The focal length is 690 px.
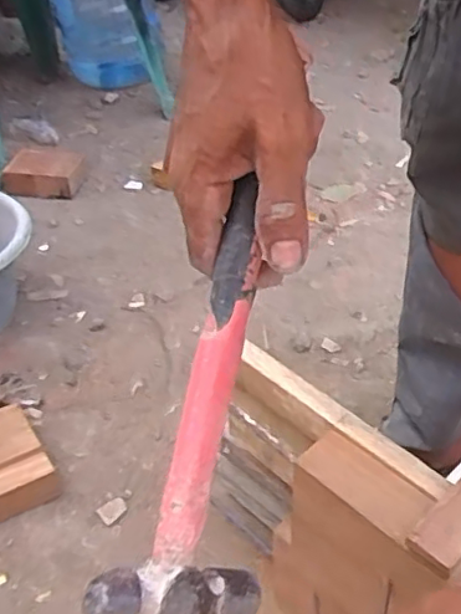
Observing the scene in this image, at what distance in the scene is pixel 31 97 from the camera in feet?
6.078

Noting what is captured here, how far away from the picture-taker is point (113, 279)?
1.177 meters

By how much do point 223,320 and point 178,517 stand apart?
98 mm

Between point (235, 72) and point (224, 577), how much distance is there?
0.823 ft

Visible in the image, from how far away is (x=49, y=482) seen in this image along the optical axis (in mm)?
858

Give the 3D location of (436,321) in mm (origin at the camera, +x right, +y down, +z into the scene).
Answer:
(215, 14, 693)

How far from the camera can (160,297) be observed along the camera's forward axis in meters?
1.119

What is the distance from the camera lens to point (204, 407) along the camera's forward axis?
34.8 centimetres

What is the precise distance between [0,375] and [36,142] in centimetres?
70.4

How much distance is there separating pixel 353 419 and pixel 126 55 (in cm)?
142.3

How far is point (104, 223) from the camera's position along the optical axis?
4.328 feet

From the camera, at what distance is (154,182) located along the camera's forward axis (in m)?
1.411

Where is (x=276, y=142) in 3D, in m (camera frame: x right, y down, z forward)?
(0.023, -0.079, 0.329)

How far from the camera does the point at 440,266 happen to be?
672mm

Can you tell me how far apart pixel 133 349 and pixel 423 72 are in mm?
610

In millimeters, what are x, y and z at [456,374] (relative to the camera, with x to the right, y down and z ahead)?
(242, 72, 710)

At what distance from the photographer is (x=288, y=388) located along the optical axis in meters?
0.561

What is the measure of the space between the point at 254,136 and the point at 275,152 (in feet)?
0.044
